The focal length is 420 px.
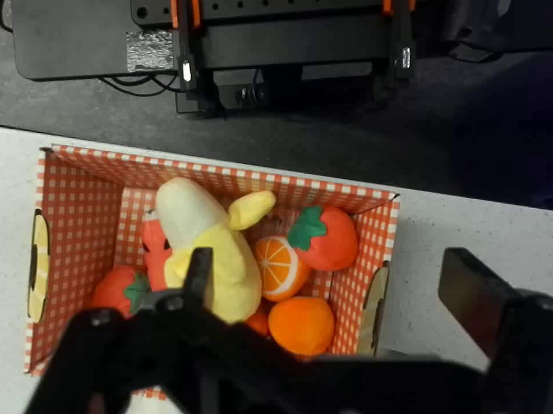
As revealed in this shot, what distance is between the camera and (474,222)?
0.396 metres

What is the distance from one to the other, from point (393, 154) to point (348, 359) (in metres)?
1.185

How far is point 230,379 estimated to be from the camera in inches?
3.43

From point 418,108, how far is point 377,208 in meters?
0.990

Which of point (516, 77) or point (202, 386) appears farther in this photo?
point (516, 77)

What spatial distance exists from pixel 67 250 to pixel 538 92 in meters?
1.038

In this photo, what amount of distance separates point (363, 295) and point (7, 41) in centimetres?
139.4

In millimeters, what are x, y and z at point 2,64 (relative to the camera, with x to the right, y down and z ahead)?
(-837, -436, 1234)

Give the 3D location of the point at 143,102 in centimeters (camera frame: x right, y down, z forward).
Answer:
(-39.7, -31.2, 123.5)

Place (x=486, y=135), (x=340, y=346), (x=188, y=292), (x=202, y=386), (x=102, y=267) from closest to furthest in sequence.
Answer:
(x=202, y=386)
(x=188, y=292)
(x=340, y=346)
(x=102, y=267)
(x=486, y=135)

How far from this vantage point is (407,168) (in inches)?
48.23

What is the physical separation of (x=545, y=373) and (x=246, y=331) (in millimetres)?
60

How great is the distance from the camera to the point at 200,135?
1.237m

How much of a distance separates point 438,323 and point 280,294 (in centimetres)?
15.9

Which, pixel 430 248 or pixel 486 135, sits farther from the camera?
pixel 486 135

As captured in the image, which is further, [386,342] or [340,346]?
[386,342]

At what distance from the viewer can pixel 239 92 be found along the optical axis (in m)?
1.198

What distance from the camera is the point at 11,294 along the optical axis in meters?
0.419

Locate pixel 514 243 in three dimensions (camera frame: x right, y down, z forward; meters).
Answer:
(0.212, 0.033, 0.396)

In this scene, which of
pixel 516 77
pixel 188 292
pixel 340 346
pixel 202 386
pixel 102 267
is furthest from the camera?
pixel 516 77

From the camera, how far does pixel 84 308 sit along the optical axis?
37.2cm

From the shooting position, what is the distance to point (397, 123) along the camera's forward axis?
1.224m

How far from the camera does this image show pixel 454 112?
121.1cm
